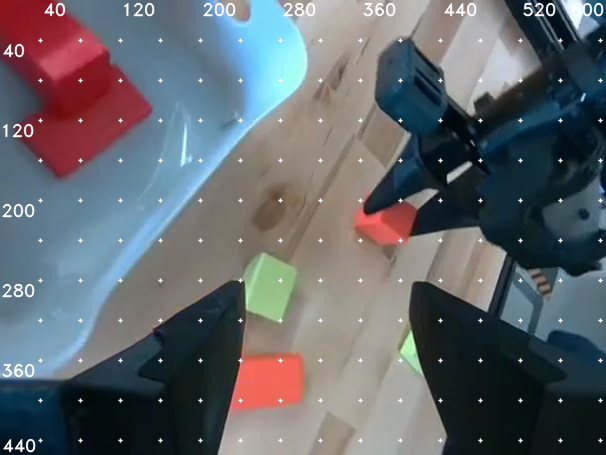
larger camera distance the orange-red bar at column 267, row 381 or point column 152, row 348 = orange-red bar at column 267, row 381
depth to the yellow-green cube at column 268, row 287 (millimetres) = 255
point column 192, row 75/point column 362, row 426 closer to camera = point column 192, row 75
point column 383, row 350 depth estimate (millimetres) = 327
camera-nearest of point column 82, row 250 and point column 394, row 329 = point column 82, row 250
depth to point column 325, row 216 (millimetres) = 307
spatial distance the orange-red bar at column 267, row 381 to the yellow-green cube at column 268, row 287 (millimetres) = 57
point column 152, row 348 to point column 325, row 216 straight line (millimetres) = 245
